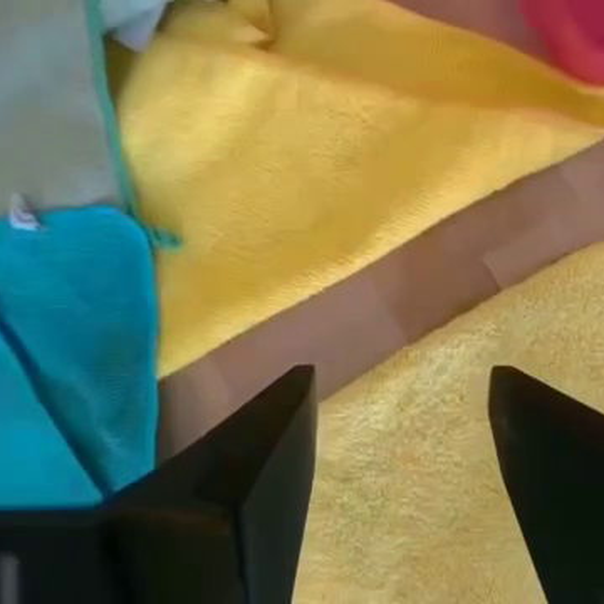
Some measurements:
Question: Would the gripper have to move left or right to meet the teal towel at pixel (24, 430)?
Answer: left

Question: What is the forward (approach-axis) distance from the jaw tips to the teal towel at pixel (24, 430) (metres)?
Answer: 0.155 m

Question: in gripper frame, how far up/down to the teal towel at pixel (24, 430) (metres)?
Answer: 0.116 m down

